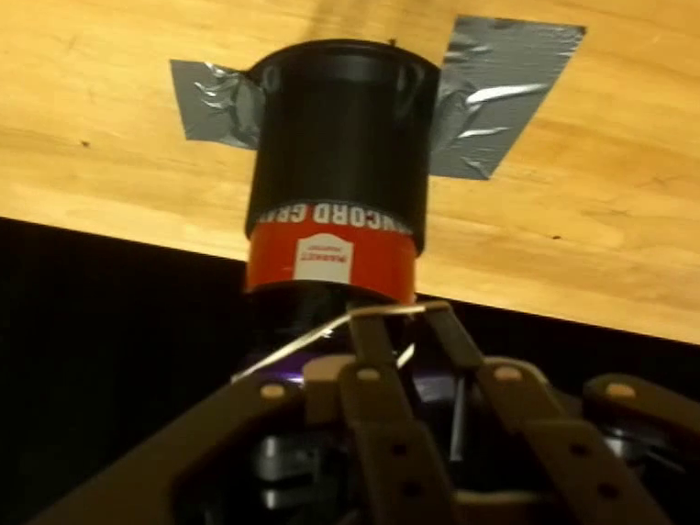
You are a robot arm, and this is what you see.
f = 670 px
* **farther from lens, the spot at pixel (689, 56) or the spot at pixel (64, 431):** spot at pixel (64, 431)
* **the spot at pixel (330, 131)–the spot at pixel (689, 56) distance (cm):** 14.0
* **camera depth of the spot at pixel (427, 94) (cm):** 29.4
* **distance camera to the spot at pixel (436, 110) (cm):** 31.5
* **the spot at pixel (250, 67) camera depth (cm):** 29.4
